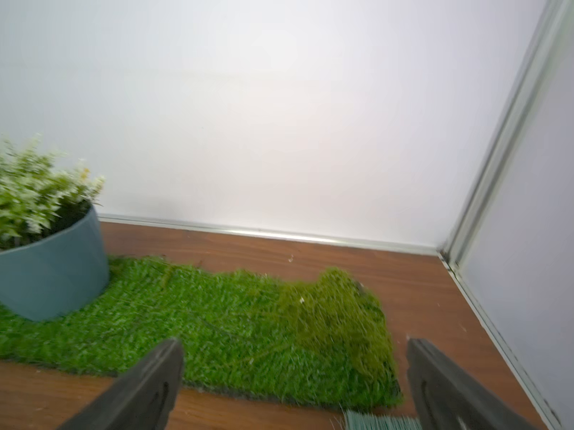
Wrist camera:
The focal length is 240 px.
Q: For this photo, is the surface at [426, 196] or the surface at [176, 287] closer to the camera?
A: the surface at [176, 287]
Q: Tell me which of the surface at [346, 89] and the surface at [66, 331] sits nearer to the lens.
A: the surface at [66, 331]
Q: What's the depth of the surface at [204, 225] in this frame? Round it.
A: 22 inches
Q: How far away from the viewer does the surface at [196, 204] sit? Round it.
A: 22 inches
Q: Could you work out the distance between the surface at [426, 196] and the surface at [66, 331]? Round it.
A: 24 inches
